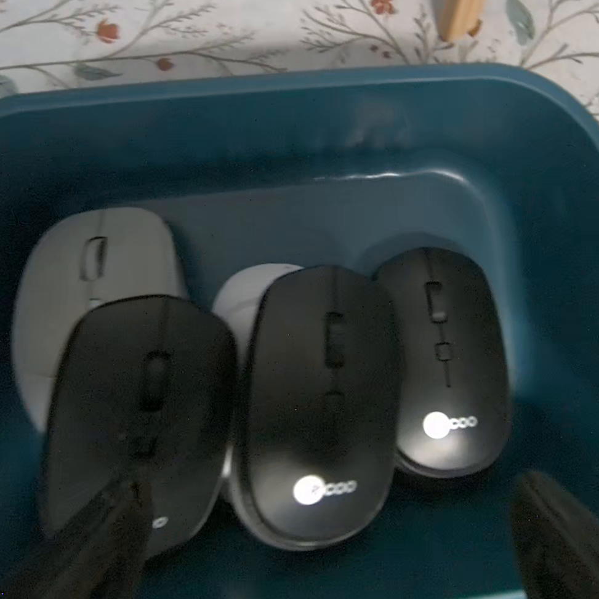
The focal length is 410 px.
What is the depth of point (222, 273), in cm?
19.6
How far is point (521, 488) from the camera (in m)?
0.09
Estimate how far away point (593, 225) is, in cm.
14.9
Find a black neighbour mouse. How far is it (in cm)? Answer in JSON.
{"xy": [142, 400], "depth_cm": 12.9}
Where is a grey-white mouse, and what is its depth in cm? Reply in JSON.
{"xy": [105, 256], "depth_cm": 16.5}
